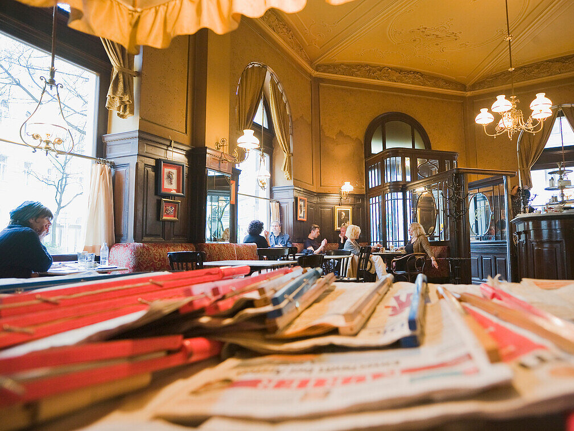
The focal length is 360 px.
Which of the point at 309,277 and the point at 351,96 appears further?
the point at 351,96

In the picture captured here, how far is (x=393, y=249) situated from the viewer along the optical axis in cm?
871

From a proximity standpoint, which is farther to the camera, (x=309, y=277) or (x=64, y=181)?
(x=64, y=181)

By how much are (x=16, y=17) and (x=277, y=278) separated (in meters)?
5.12

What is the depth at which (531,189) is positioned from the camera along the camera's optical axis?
33.3 feet

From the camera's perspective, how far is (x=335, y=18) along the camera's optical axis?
328 inches

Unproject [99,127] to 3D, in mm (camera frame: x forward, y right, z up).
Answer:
(5277, -2754, 1296)

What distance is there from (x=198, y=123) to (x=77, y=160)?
2.08 m

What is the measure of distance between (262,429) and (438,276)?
308 inches

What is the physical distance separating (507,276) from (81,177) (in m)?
7.54

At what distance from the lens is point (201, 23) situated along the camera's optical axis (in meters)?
1.27

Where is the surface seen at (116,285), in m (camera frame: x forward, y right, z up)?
(0.86, -0.41, -0.17)

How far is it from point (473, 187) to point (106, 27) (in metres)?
8.61

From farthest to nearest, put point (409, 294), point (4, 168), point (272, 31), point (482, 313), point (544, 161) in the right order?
point (544, 161)
point (272, 31)
point (4, 168)
point (409, 294)
point (482, 313)

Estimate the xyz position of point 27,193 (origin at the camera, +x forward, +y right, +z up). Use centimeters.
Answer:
(417, -300, 26)

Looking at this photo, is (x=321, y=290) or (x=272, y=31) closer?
(x=321, y=290)

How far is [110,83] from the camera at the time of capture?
210 inches

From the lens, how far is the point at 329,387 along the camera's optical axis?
1.44 ft

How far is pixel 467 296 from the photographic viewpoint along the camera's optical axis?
2.50 ft

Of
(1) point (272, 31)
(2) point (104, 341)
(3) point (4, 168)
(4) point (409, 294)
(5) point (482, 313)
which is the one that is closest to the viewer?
(2) point (104, 341)

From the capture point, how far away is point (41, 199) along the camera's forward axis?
4324 millimetres

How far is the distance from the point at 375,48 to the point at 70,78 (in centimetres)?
775

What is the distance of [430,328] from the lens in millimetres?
647
